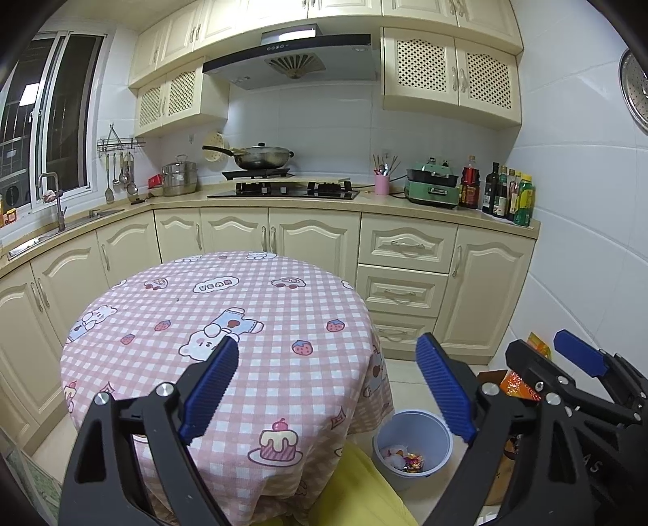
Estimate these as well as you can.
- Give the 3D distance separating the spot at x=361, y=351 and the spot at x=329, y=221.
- The real-world distance between the spot at x=361, y=351 and the spot at x=329, y=221 is approximately 77.5cm.
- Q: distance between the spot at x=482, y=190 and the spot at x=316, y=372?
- Straight-line distance, the spot at x=482, y=190 to the spot at x=316, y=372: 136.7cm.
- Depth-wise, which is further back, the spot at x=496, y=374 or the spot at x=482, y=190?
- Depth comparison of the spot at x=496, y=374 and the spot at x=482, y=190: the farther is the spot at x=482, y=190.
